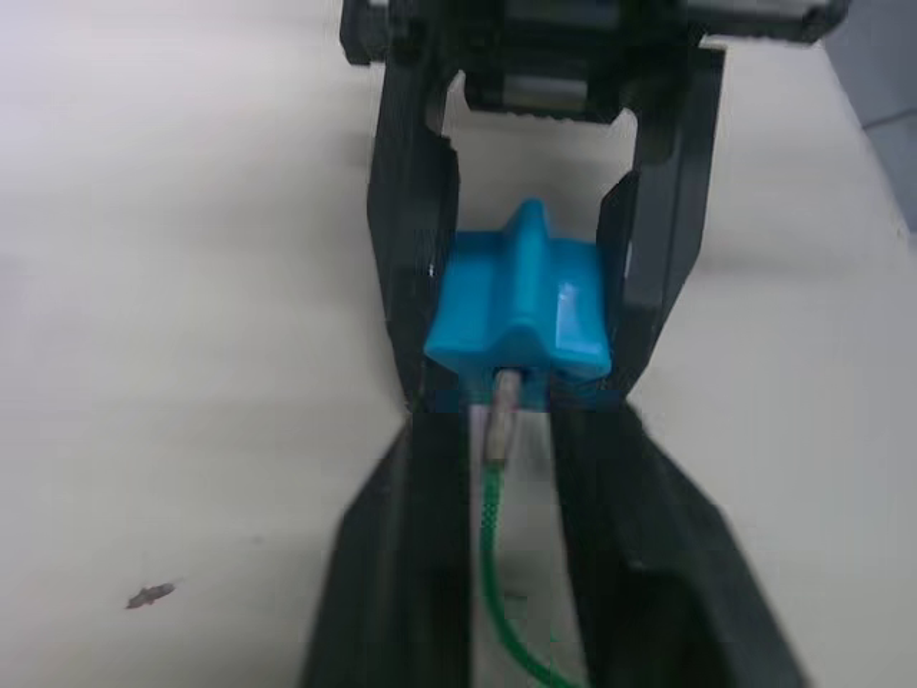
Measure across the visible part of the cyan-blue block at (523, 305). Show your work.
Real size ≈ 3.0 cm
Endpoints: (436, 316), (602, 296)
Size in the image = √((602 − 436)² + (316 − 296)²) = 167 px
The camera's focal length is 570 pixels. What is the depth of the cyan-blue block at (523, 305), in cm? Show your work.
Distance = focal length × real size ÷ size in the image = 570 × 3.0 ÷ 167 = 10.2 cm
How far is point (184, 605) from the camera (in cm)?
9.2
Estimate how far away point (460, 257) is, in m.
0.11
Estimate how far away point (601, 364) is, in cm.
9.3
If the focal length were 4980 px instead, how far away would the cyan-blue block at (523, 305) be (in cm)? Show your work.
Distance = focal length × real size ÷ size in the image = 4980 × 3.0 ÷ 167 = 89.5 cm
